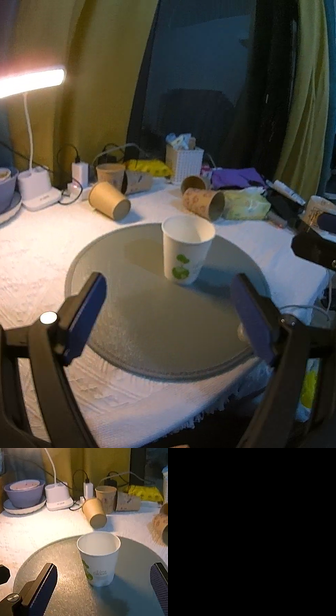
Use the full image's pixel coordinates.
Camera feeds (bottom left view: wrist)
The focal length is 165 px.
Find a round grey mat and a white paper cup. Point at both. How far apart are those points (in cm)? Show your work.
Round grey mat: at (58, 603), depth ≈ 25.1 cm
White paper cup: at (99, 561), depth ≈ 25.0 cm
Gap in the image plane ≈ 10.6 cm
Depth gap = 25.1 - 25.0 = 0.1 cm
Total distance = √(gap in the image plane² + depth gap²) = √(10.6² + 0.1²) = 10.6 cm
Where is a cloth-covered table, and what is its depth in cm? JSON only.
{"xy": [20, 533], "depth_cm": 44.1}
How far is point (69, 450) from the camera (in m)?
0.556
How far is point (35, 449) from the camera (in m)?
0.558
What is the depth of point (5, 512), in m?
0.560
